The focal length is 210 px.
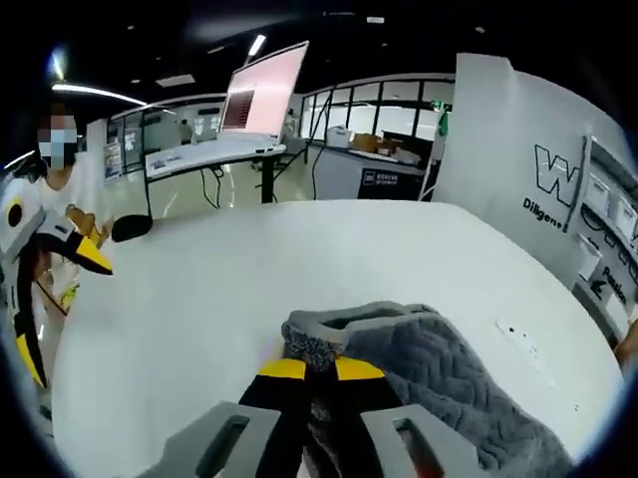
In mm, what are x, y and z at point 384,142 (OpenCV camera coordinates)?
(858, -1511, 2455)

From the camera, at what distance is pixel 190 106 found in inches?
163.28

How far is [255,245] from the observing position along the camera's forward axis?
307 mm

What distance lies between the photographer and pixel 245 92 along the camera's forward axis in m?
0.390

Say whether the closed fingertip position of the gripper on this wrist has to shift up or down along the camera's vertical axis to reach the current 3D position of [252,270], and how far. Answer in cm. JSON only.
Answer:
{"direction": "up", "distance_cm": 3.5}

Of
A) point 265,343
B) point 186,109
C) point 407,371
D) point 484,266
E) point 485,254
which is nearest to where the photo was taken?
point 407,371

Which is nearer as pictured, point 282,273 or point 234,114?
point 282,273

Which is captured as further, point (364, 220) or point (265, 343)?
point (364, 220)

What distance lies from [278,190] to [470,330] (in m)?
3.315

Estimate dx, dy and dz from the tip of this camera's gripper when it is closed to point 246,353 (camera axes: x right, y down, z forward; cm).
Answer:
(-7.6, 3.1, 3.4)

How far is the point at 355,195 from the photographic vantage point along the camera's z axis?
2.017 m

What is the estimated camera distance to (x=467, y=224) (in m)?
0.572

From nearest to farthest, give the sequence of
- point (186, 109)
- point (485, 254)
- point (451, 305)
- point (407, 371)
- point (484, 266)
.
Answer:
point (407, 371)
point (451, 305)
point (484, 266)
point (485, 254)
point (186, 109)

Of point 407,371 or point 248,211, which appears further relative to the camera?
point 248,211

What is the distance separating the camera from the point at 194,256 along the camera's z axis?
26.3cm

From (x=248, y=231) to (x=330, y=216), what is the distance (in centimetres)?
17.4

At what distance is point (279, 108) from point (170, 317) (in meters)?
0.387

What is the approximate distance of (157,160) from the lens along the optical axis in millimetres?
274

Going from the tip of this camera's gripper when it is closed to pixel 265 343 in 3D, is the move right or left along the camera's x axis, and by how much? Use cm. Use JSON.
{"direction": "left", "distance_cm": 6.1}

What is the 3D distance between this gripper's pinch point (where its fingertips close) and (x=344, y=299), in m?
0.108

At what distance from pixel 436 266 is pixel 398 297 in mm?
130

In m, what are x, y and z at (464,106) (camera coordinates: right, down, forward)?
(1.764, -1.833, 1.627)

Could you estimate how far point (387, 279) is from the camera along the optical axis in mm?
277

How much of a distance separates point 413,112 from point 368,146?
163.2cm

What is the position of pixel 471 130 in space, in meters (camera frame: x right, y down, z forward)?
(1.798, -1.483, 1.696)

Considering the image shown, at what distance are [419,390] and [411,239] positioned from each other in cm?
32.3

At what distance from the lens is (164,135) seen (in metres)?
4.167
